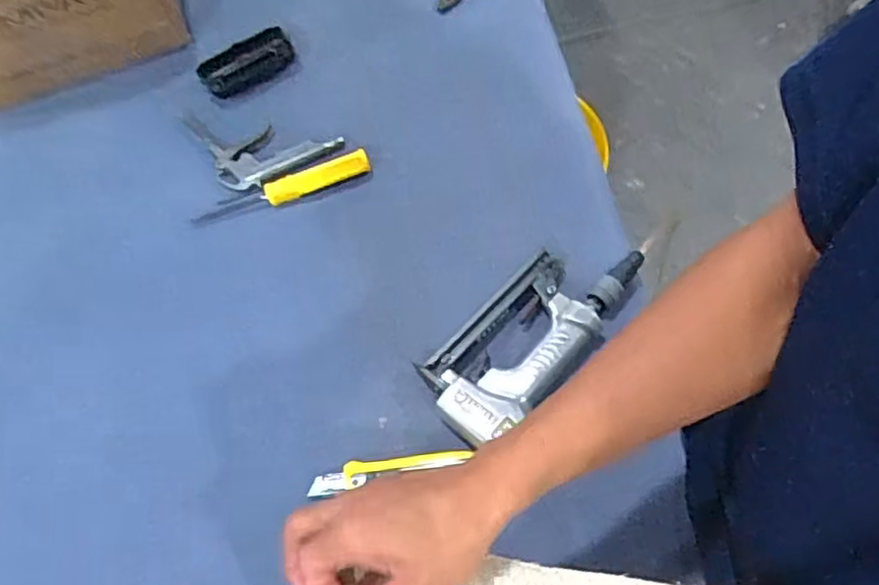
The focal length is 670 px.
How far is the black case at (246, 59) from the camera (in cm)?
79.8
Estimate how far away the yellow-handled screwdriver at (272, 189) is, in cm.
72.9
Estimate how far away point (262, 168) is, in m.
0.737
